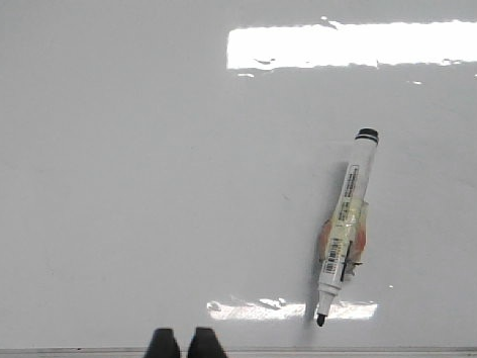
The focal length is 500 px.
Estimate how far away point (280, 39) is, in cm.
38.7
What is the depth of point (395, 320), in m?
0.335
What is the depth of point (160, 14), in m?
0.392
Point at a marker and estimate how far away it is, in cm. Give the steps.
Location: (343, 232)
Edges: (318, 324), (373, 129)
Apparent size = sqrt((373 - 318)^2 + (324 - 129)^2) = 203 px
True size ≈ 13.8 cm
Depth = focal length * true size / apparent size = 500 * 13.8 / 203 = 34.0 cm
